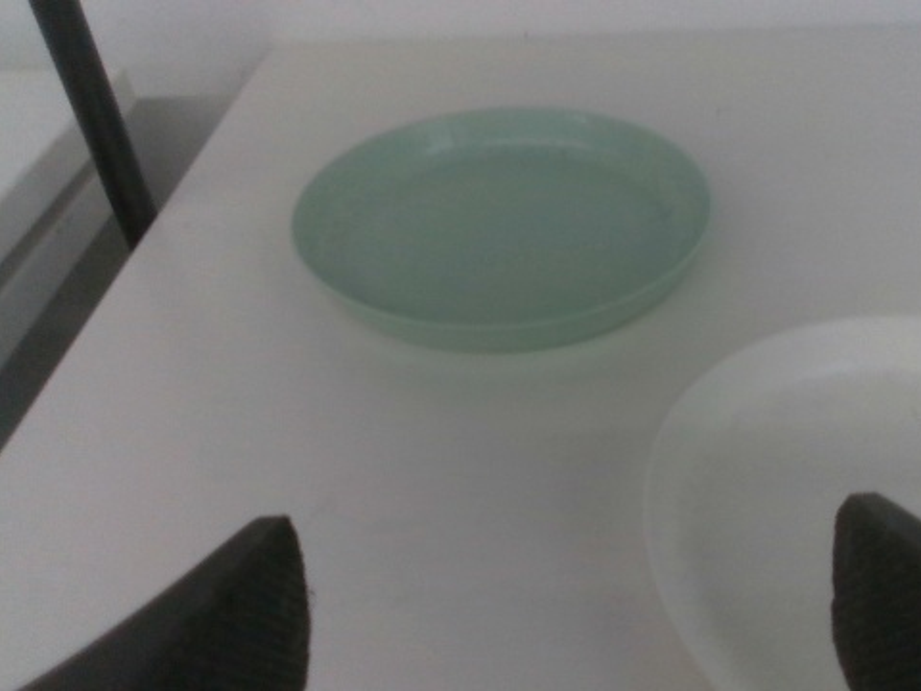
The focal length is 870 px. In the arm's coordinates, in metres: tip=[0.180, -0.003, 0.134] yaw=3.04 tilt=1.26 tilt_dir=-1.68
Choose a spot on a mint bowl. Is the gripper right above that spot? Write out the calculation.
Mint bowl: at (501, 229)
Going straight down, the gripper lands: below the image
Offset right in the image: about -0.023 m
Offset up in the image: about 0.283 m
Image right, in the arm's axes = (cos(yaw), sin(yaw)) = (cos(3.04), sin(3.04)) = (-0.995, 0.101)
Image up, in the arm's axes = (-sin(yaw), cos(yaw)) = (-0.101, -0.995)
Move = offset right * image right + offset up * image up = -0.023 * (-0.995, 0.101) + 0.283 * (-0.101, -0.995) = (-0.006, -0.284) m
Target = tip + move = (0.180, -0.003) + (-0.006, -0.284) = (0.174, -0.287) m
Distance to move = sqrt((-0.006)^2 + (-0.284)^2) = 0.284 m
Lined up (within 0.02 m)? 0.284 >= 0.02, so no
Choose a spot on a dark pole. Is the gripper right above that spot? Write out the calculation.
Dark pole: at (98, 116)
Going straight down, the gripper lands: below the image
Offset right in the image: about -0.202 m
Offset up in the image: about 0.300 m
Image right, in the arm's axes = (cos(yaw), sin(yaw)) = (cos(3.04), sin(3.04)) = (-0.995, 0.101)
Image up, in the arm's axes = (-sin(yaw), cos(yaw)) = (-0.101, -0.995)
Move = offset right * image right + offset up * image up = -0.202 * (-0.995, 0.101) + 0.300 * (-0.101, -0.995) = (0.171, -0.319) m
Target = tip + move = (0.180, -0.003) + (0.171, -0.319) = (0.351, -0.322) m
Distance to move = sqrt(0.171^2 + (-0.319)^2) = 0.362 m
Lined up (within 0.02 m)? 0.362 >= 0.02, so no
